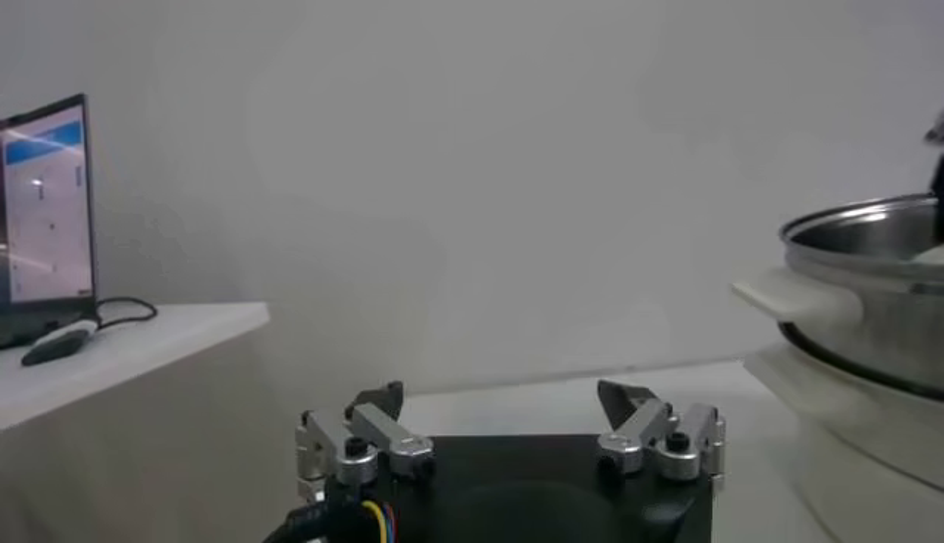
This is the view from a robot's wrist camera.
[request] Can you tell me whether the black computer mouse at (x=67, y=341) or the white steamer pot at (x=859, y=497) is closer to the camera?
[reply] the white steamer pot
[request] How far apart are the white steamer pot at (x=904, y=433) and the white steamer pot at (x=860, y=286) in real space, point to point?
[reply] around 8.4 cm
